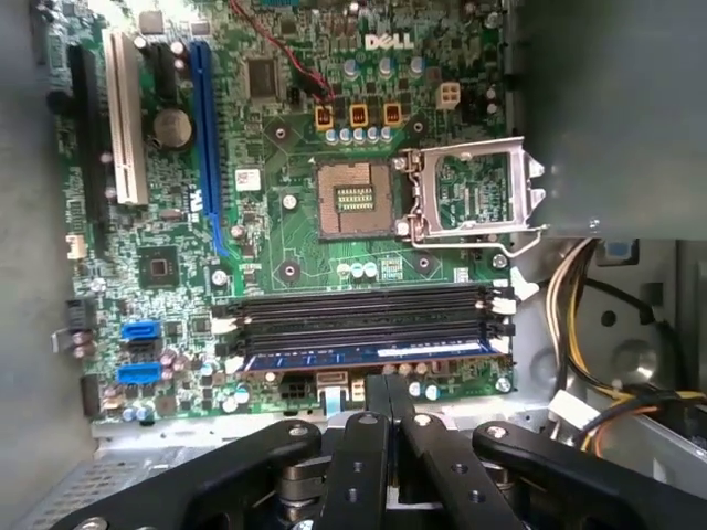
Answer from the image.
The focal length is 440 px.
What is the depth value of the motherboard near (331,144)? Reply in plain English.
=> In this image, the depth of the motherboard near (331,144) is roughly 0.238m.
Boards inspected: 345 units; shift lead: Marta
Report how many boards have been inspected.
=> 345 units
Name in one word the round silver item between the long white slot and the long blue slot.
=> Battery
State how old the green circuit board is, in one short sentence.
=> I can't tell its age from the photo.
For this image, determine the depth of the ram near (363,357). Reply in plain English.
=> The camera is separated from the ram near (363,357) by 0.230m.
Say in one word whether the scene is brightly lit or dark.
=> Bright
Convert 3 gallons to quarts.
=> 12 quarts
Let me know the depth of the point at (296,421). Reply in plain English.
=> The point at (296,421) lies at roughly 0.114m from the camera.
